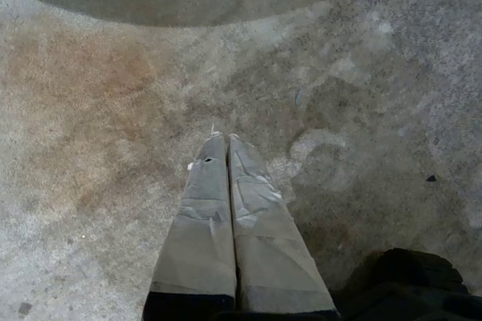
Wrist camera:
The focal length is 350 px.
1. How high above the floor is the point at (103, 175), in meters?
around 0.000 metres
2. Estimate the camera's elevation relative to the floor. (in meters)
around 0.525 metres
